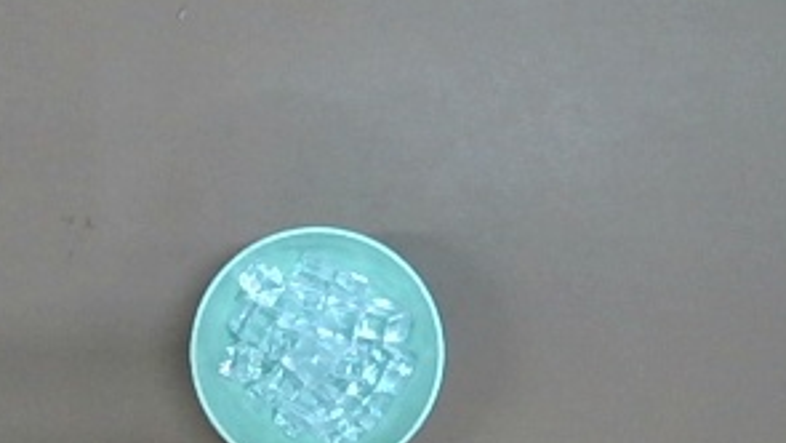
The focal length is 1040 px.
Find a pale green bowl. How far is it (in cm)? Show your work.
Pixel: (235, 412)
Edges: (228, 442), (405, 264)
Apparent size = sqrt((405 - 228)^2 + (442 - 264)^2) = 251 px
Actual size: about 13.7 cm
Distance = focal length * actual size / apparent size = 1040 * 13.7 / 251 = 56.8 cm
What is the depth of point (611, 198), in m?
0.59
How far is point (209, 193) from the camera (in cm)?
59.5
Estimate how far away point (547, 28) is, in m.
0.58
